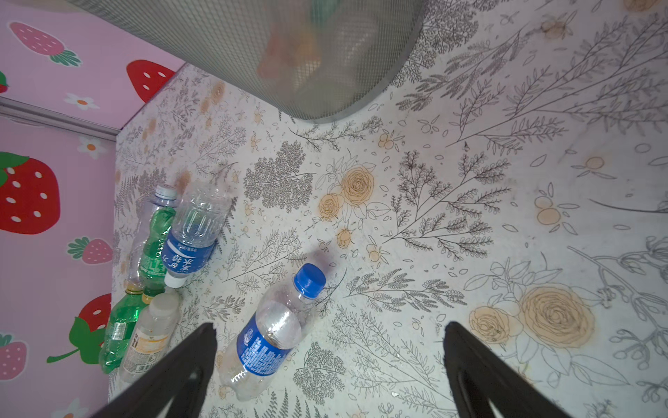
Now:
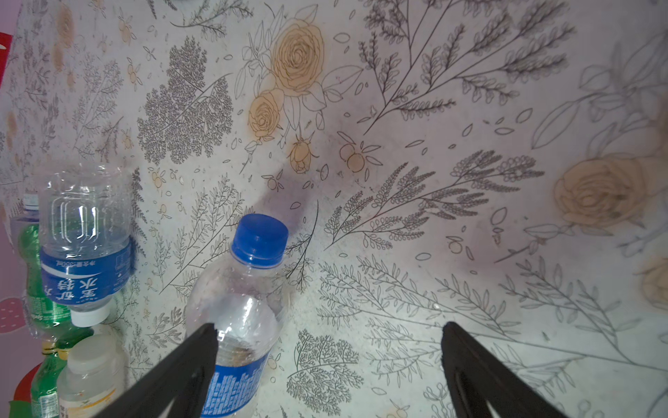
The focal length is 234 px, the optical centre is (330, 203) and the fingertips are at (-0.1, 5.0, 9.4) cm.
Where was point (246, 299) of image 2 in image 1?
[285, 309]
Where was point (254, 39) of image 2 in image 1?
[336, 163]
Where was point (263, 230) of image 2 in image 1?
[314, 277]
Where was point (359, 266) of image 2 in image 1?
[360, 315]
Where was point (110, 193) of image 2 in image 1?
[220, 211]
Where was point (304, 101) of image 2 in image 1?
[354, 210]
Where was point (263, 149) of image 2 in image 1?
[323, 224]
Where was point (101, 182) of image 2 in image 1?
[217, 202]
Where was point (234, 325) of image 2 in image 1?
[275, 322]
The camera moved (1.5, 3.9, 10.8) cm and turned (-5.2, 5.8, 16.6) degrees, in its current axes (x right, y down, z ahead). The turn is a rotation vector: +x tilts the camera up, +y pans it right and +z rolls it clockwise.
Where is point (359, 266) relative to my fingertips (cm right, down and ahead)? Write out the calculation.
Match in image 1: (360, 315)
Lens distortion: small, but non-square pixels can throw off triangulation
Estimated depth ≈ 14.4 cm
Right of the camera ≈ 1.8 cm
Down from the camera ≈ 3.6 cm
From the fingertips = (right, down, depth) − fingertips = (1.8, 3.6, 14.4) − (-0.1, 5.0, 9.4) = (1.9, -1.4, 5.0) cm
Between the fingers? no
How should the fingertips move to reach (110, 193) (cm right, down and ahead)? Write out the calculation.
Match in image 1: (220, 211)
Lens distortion: small
Without the rotation = (220, 211) rotated by (5.2, -5.8, -16.6) degrees = (195, 226)
Disparity in x = 195 − 110 = 85 px
Pixels from centre = 195 − 330 = -135 px
Depth = (focal length × move right − pixels from centre × move ahead) / disparity = (234 × 1.5 − (-135) × 10.8) / 85 = (351 − (-1458)) / 85 = 1809 / 85 = 21.3 cm
Right of the camera = (x − centre x) × depth / focal length = (110 − 330) × 21.3 / 234 = -20.0 cm
Down from the camera = (y − centre y) × depth / focal length = (193 − 203) × 21.3 / 234 = -0.9 cm
From the fingertips = (right, down, depth) − fingertips = (-20.0, -0.9, 21.3) − (-0.1, 5.0, 9.4) = (-19.9, -5.9, 11.9) cm
Between the fingers? no
